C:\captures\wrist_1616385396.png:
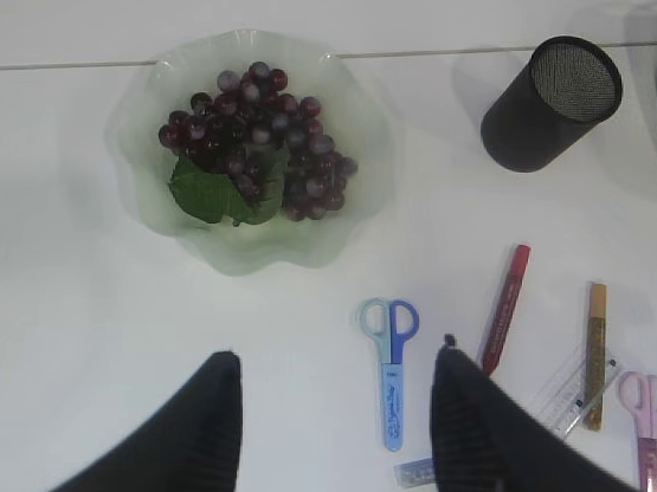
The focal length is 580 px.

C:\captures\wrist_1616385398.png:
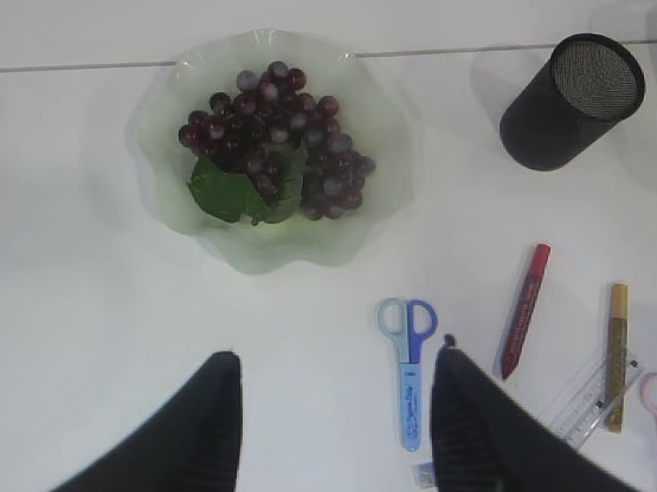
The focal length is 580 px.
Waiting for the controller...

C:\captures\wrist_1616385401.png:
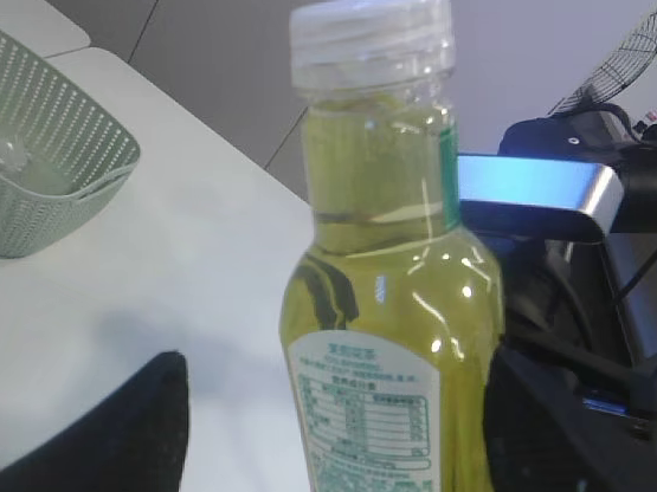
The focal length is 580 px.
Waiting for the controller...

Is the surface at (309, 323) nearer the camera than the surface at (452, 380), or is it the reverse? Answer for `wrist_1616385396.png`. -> The surface at (452, 380).
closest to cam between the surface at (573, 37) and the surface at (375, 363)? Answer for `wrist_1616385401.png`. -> The surface at (375, 363).
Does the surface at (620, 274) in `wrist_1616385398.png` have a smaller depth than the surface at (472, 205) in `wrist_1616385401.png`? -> No.
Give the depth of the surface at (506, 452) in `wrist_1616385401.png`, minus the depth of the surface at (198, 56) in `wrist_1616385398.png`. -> -385 millimetres.
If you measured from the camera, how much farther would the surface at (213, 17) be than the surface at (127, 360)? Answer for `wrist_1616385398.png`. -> 96 millimetres.
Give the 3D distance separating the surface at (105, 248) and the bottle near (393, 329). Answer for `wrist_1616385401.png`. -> 491 millimetres.
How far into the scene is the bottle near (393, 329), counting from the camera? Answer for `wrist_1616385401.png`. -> 125 millimetres.
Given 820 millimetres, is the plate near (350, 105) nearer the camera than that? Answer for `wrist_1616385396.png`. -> Yes.
